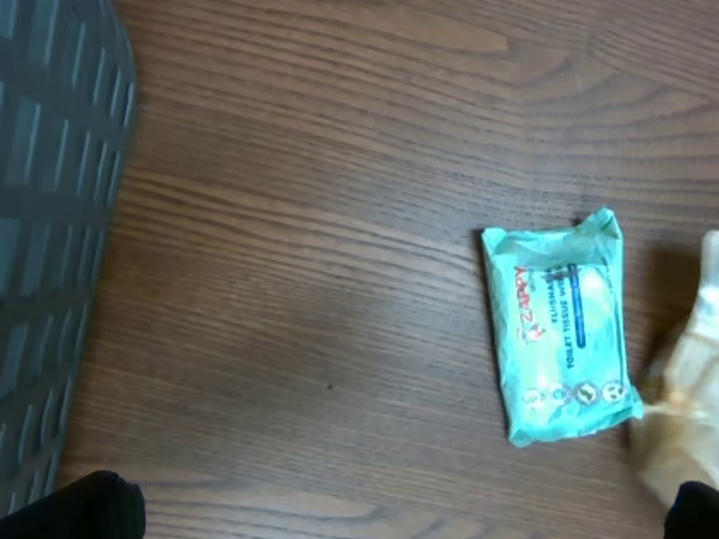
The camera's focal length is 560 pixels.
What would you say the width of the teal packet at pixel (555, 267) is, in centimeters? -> 7.0 cm wide.
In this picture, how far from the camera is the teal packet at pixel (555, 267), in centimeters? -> About 31.0 cm from the camera.
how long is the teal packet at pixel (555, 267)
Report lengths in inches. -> Around 4.7 in long.
